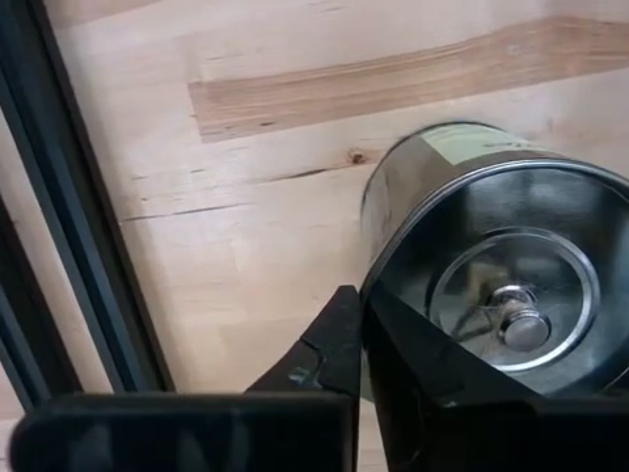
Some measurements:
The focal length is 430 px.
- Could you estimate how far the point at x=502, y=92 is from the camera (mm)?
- 148 mm.
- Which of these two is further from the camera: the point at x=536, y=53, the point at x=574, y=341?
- The point at x=536, y=53.
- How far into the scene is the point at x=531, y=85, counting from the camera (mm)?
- 146 mm.
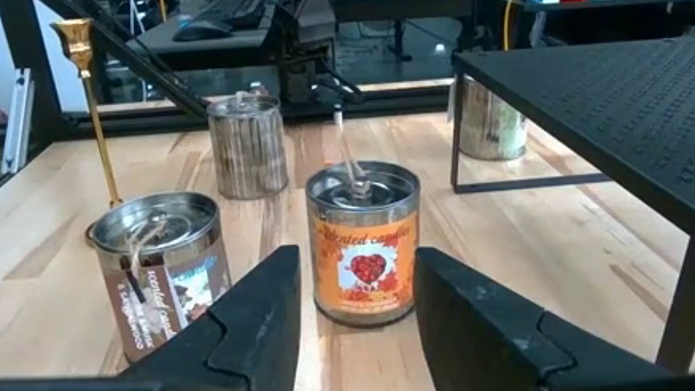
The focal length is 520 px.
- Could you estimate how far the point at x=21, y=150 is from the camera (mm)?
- 661 mm.
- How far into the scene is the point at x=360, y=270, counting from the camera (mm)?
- 333 mm.
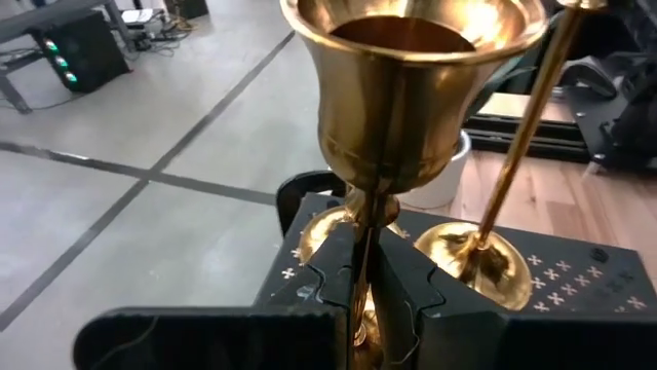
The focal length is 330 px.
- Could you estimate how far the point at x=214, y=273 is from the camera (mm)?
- 1336 mm.
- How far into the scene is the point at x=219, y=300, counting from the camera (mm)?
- 1251 mm.
